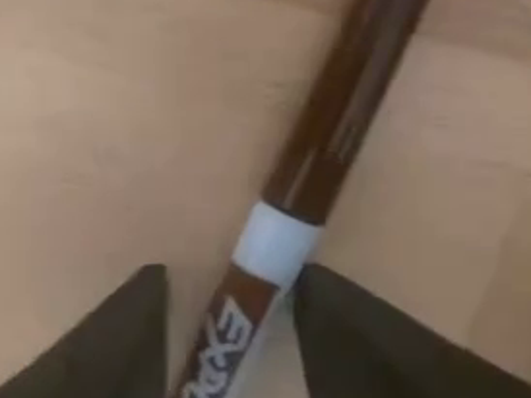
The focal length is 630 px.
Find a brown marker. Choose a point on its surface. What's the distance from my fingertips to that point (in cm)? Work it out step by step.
Where the fingertips would meet: pixel (241, 292), depth ≈ 10.9 cm
Brown marker: pixel (341, 105), depth ≈ 9.3 cm
Forward = object depth - fingertip depth = 9.3 - 10.9 = -1.6 cm
Right of the fingertips ≈ 1.3 cm
Down from the fingertips ≈ -3.0 cm
Total distance = √(forward² + right² + down²) = √((-1.6)² + 1.3² + (-3.0)²) = 3.6 cm
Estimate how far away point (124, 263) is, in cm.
10.7
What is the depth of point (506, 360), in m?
0.105
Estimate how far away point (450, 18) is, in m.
0.096
